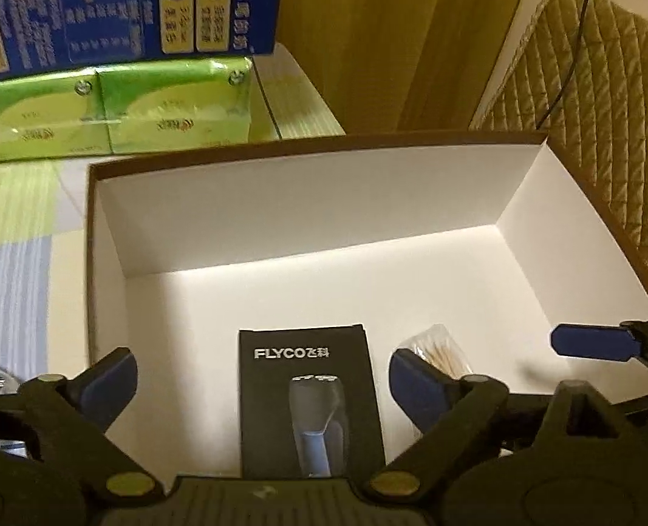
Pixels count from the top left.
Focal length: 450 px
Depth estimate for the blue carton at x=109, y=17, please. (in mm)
about 277 mm
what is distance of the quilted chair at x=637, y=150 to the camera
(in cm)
about 51 cm
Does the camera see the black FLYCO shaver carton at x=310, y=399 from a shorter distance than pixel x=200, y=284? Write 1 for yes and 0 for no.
1
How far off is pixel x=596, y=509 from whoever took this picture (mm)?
about 52 mm
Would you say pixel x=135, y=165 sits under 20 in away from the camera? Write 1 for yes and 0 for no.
1
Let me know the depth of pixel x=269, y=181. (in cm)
about 27 cm
